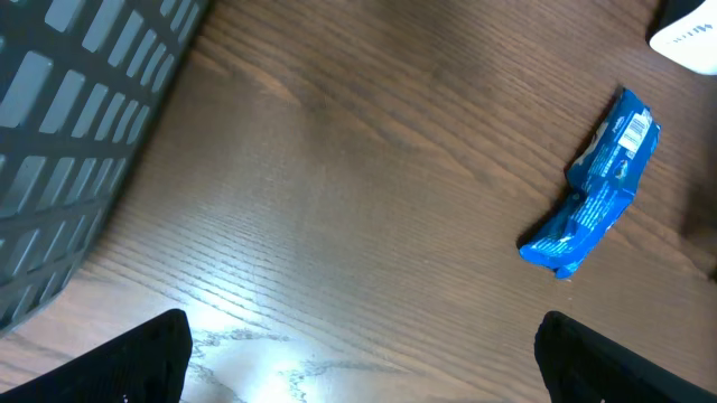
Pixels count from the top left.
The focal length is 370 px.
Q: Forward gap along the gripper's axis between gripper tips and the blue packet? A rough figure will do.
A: around 0.21m
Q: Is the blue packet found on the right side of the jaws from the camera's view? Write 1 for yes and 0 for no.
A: 1
